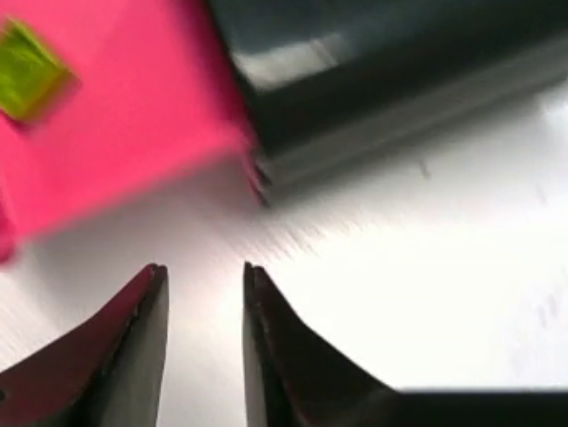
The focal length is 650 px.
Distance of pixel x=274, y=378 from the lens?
8.6 centimetres
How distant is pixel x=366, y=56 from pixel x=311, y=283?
19.5 centimetres
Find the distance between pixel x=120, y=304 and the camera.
11.5 centimetres
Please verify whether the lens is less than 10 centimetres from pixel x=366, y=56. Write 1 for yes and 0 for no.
0
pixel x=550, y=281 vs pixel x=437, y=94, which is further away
pixel x=550, y=281
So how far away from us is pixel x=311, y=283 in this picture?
39.5 centimetres
